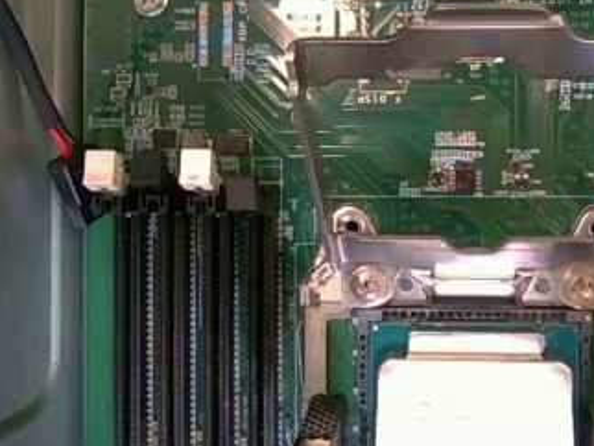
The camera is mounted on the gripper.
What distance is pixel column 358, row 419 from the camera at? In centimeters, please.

It's about 16.3 centimeters away.

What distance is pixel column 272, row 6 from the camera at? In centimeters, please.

It's about 16.8 centimeters away.

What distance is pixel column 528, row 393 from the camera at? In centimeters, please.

It's about 15.1 centimeters away.

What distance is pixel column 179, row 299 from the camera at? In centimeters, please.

It's about 17.1 centimeters away.

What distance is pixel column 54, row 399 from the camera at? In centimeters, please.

It's about 17.3 centimeters away.

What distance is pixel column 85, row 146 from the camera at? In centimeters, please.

It's about 16.8 centimeters away.

